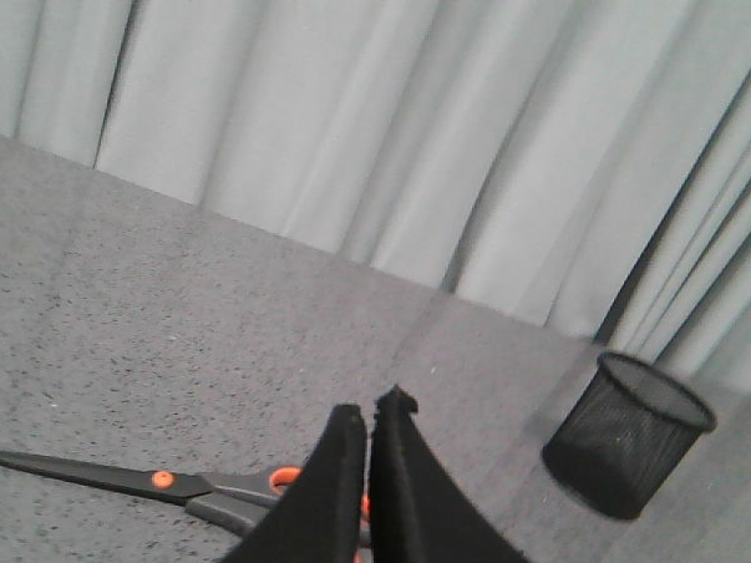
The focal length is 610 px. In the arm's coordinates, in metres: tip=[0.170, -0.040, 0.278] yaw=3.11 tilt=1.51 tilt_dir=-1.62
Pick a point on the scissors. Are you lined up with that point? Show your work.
Scissors: at (234, 503)
Where the gripper would land if lowered vertically: below the image
Error right in the image: about 0.001 m
Error up in the image: about 0.142 m
Image right, in the arm's axes = (cos(yaw), sin(yaw)) = (cos(3.11), sin(3.11)) = (-1.000, 0.032)
Image up, in the arm's axes = (-sin(yaw), cos(yaw)) = (-0.032, -1.000)
Move = error right * image right + error up * image up = 0.001 * (-1.000, 0.032) + 0.142 * (-0.032, -1.000) = (-0.006, -0.142) m
Target = tip + move = (0.170, -0.040) + (-0.006, -0.142) = (0.164, -0.182) m
Distance to move = sqrt((-0.006)^2 + (-0.142)^2) = 0.142 m
Lined up (within 0.02 m)? 0.142 >= 0.02, so no
